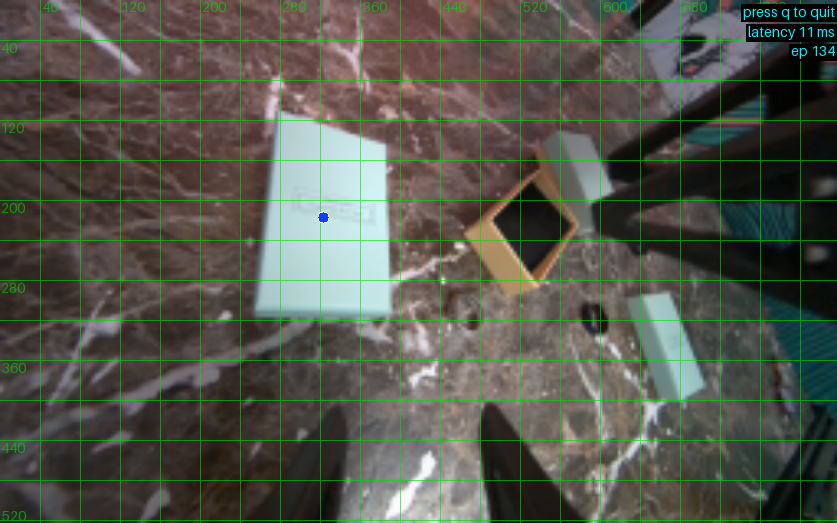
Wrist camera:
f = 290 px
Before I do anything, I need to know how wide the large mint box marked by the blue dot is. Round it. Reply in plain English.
Close to 0.05 m.

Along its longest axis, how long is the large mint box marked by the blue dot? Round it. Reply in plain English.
Best guess, 0.08 m.

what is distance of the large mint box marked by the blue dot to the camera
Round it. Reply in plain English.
Looks like 0.12 m.

